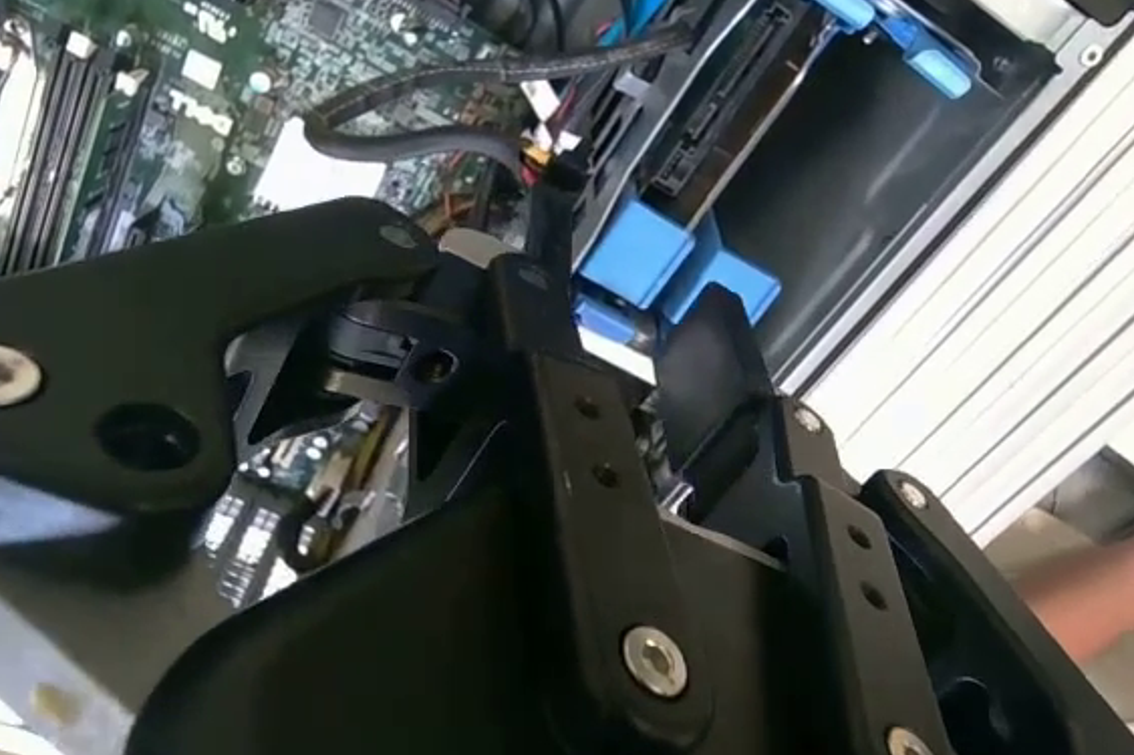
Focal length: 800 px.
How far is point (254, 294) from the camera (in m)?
0.086
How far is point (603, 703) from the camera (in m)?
0.061
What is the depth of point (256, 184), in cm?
34.9
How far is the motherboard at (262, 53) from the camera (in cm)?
32.4
